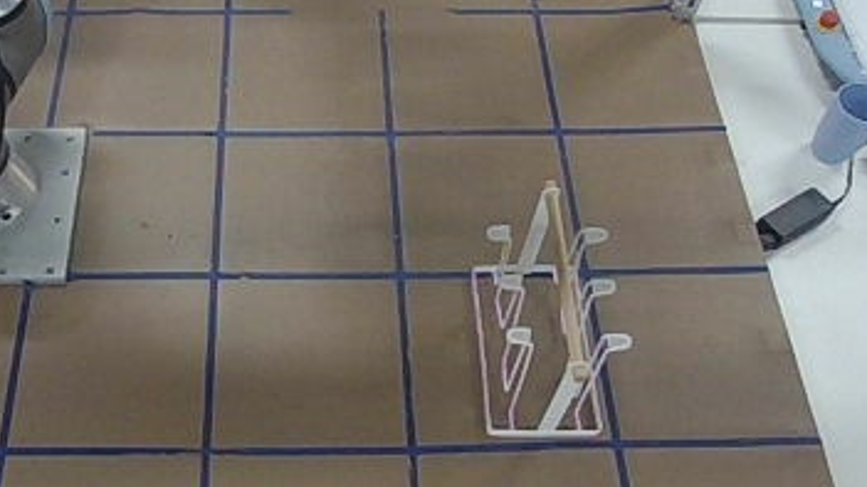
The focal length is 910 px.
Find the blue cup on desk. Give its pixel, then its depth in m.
(860, 110), 1.311 m
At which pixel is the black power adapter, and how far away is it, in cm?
(781, 223), 128.5 cm
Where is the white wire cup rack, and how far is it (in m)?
(539, 362), 1.116 m
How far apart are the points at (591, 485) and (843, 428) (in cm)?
37.6
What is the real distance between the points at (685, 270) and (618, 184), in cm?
15.6
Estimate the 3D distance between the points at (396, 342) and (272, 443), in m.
0.20
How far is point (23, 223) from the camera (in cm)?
119.7
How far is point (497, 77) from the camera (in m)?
1.35
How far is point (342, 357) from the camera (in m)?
1.12
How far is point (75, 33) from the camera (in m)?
1.40
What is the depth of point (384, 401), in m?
1.09
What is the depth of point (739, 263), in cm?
118.4
